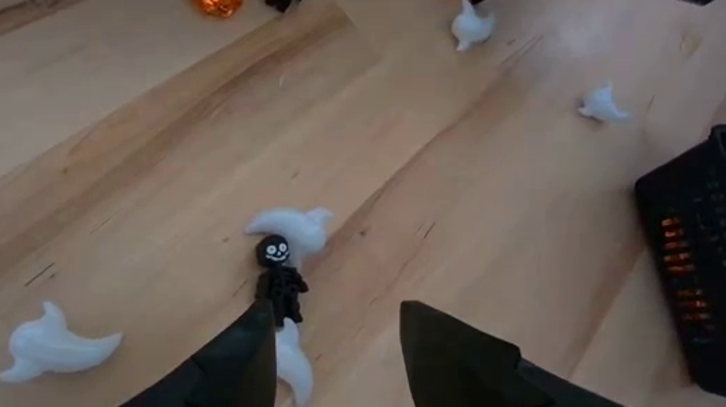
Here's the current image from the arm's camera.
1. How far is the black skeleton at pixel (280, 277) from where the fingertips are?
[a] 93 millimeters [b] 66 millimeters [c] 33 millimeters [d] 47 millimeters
[b] 66 millimeters
